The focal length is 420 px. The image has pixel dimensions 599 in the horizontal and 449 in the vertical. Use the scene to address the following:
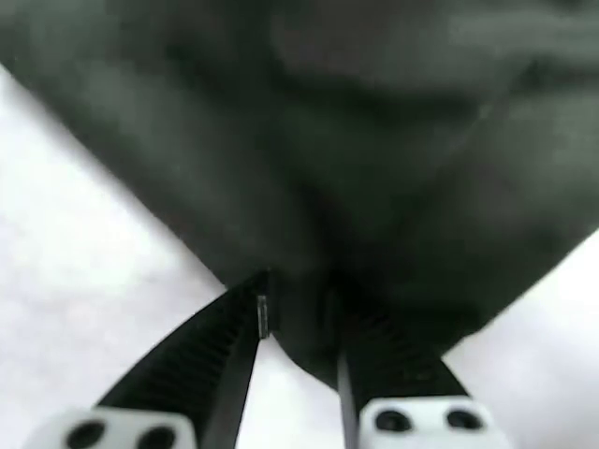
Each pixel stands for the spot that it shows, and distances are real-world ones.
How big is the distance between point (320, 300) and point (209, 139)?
6.0 centimetres

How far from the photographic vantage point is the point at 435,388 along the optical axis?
0.271ft

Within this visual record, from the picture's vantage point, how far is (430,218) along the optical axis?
0.129 meters

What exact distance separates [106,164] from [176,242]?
3.2 cm

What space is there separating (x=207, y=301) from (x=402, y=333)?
0.068 m

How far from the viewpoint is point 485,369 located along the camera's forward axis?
14.2 centimetres

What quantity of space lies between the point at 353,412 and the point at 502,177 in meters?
0.085

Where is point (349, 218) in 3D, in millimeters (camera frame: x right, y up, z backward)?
(18, 0, -131)

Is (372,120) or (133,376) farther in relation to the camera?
(372,120)

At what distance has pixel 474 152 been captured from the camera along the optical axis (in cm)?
12.5

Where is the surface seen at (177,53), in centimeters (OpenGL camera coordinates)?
(-3.2, 4.7, -12.2)

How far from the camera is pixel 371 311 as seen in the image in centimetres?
11.0

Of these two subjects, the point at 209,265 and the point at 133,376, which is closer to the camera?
the point at 133,376

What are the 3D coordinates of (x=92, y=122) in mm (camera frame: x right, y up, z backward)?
(-59, 29, -128)

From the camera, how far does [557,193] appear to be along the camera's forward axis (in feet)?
0.414

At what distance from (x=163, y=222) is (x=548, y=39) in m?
0.123

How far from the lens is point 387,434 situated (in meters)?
0.071

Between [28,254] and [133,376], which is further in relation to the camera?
[28,254]

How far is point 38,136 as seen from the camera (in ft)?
0.437

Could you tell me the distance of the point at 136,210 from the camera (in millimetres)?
136
